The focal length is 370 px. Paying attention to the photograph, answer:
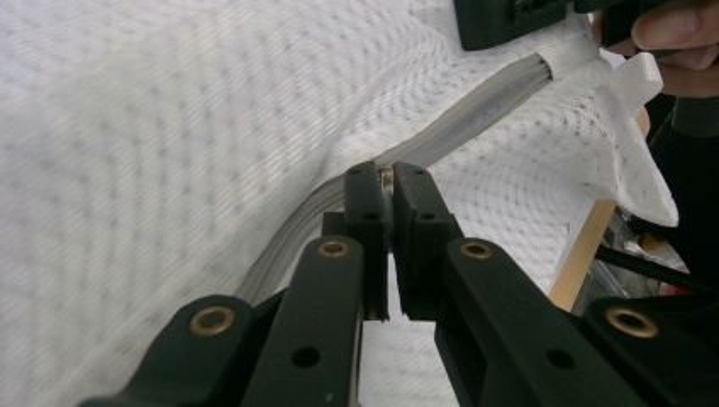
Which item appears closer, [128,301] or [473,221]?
[128,301]

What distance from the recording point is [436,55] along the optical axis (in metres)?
0.173

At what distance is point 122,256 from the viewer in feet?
0.330

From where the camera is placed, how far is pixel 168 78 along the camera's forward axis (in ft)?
0.395

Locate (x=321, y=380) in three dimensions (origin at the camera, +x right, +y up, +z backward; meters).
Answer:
(-0.005, -0.023, -0.048)

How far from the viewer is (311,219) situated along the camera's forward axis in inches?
4.48

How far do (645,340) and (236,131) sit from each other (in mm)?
120

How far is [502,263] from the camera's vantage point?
7.1cm

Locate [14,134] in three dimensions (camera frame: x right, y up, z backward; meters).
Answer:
(-0.092, 0.018, -0.097)

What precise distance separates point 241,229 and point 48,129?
0.060m

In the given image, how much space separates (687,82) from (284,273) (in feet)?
0.703

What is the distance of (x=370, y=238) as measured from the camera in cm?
8.6

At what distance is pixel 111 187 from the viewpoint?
0.104 metres

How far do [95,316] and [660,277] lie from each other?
63.94 inches

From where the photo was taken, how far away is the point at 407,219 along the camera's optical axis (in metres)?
0.086

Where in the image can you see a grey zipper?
(473,119)

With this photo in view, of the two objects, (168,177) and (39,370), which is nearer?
(39,370)

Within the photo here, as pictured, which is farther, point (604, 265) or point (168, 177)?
point (604, 265)
